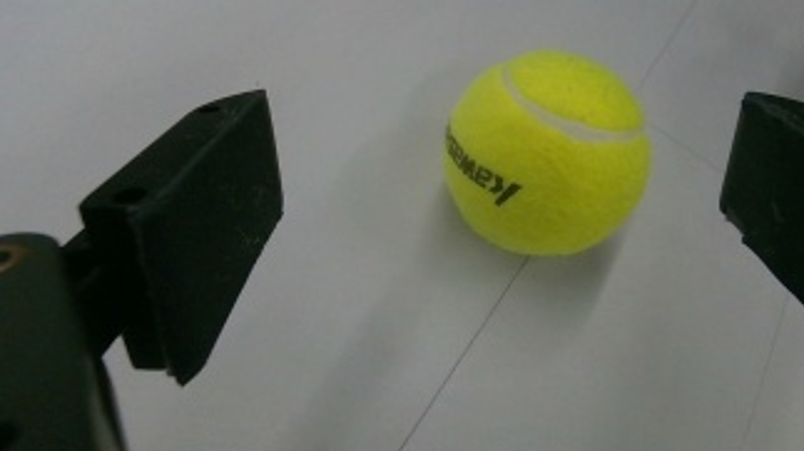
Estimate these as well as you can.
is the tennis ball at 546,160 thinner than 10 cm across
yep
